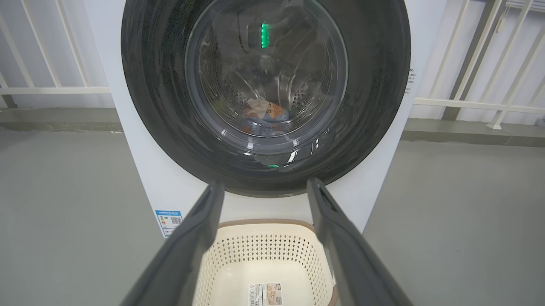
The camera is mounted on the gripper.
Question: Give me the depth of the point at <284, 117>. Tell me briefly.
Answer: The camera is 46.6 cm from the point at <284, 117>.

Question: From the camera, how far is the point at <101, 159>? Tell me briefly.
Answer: Maybe 90.7 cm.

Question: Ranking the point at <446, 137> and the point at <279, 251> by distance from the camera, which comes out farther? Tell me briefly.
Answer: The point at <446, 137>, it's more distant.

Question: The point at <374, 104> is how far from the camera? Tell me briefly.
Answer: Maybe 35.7 cm.

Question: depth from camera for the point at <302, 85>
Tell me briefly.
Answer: It's about 42.8 cm away.

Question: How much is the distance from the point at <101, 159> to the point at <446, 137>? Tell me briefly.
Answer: approx 173.2 cm

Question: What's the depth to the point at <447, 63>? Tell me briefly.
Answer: It's 107.9 cm away.

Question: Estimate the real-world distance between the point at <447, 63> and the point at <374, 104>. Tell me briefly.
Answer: The distance is about 113.2 cm.

